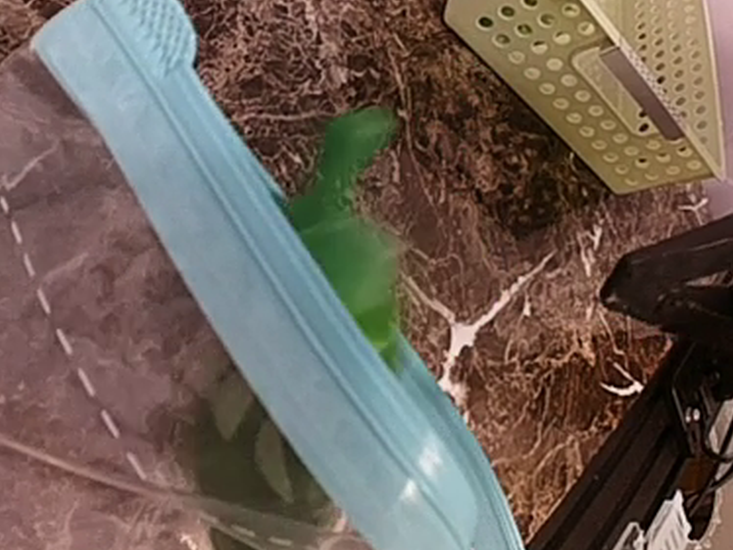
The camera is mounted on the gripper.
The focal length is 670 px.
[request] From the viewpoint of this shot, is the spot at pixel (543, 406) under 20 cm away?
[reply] no
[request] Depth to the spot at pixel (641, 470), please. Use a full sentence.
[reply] The depth of the spot at pixel (641, 470) is 40.2 cm.
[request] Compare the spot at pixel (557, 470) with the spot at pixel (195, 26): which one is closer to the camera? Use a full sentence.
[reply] Of the spot at pixel (557, 470) and the spot at pixel (195, 26), the lower depth value goes to the spot at pixel (195, 26).
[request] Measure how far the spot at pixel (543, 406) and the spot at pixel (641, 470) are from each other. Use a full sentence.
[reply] Measured point to point, the spot at pixel (543, 406) and the spot at pixel (641, 470) are 11.9 cm apart.
